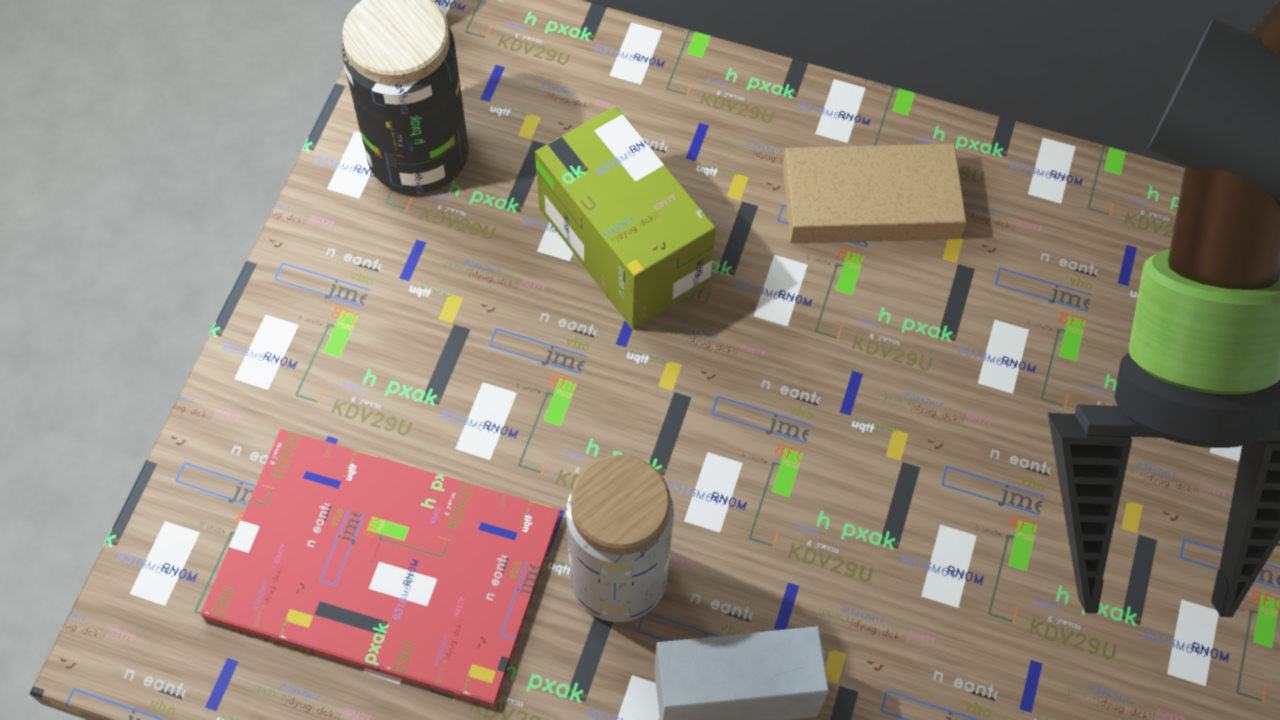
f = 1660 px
**Question:** The jar at pixel column 406, row 93: less than 60 centimeters from camera? Yes or no?
**Answer:** No

**Question:** What's the range from the camera to the block at pixel column 742, row 676?
**Answer:** Around 101.1 centimeters

**Question:** How far would I have to move to get from the jar at pixel column 406, row 93 to the box at pixel column 624, row 216 in a straight line?
**Answer:** Around 16.9 centimeters

**Question:** What is the depth value of the box at pixel column 624, row 216?
**Answer:** Around 113.6 centimeters

**Question:** What depth would a depth sensor at the camera report for point column 316, row 95?
**Answer:** Around 211.2 centimeters

**Question:** How far off is the book at pixel column 384, row 566 from whoever took this picture?
**Answer:** Around 109.5 centimeters

**Question:** Which object, point column 563, row 25 or point column 712, row 549, has more distance to the camera?
**Answer:** Point column 563, row 25

